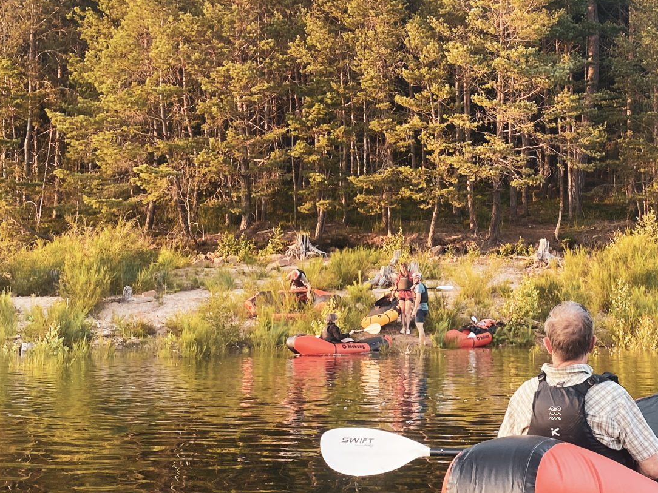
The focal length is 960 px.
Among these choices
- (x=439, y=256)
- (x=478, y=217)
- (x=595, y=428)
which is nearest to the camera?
(x=595, y=428)

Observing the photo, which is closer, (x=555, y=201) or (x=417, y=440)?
(x=417, y=440)

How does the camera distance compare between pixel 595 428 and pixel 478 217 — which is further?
pixel 478 217

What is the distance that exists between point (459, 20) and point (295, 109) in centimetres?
651

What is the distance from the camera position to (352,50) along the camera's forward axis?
2948cm

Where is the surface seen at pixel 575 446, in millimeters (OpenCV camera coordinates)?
(1189, 959, 4621)

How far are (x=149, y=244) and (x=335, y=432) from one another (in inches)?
786

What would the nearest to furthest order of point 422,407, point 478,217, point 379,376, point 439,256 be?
point 422,407 < point 379,376 < point 439,256 < point 478,217

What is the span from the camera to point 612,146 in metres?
30.0

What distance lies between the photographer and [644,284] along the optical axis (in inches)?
702

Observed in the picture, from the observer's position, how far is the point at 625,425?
4.94 meters

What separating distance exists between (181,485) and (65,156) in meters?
29.1

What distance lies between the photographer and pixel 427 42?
27725 millimetres

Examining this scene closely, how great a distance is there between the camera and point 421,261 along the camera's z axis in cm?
2308

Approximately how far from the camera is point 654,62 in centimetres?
2698

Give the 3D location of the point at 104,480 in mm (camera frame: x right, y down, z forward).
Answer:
(-1508, 1594, 7221)

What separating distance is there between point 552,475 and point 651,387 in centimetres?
694

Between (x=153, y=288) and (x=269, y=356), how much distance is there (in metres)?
5.24

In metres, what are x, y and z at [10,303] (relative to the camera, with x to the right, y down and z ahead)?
(-5.57, 0.94, 18.50)

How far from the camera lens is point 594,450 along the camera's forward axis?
4944 mm

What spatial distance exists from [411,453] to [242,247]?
866 inches

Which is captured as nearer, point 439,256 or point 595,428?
point 595,428

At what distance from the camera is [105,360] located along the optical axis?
15.9 metres
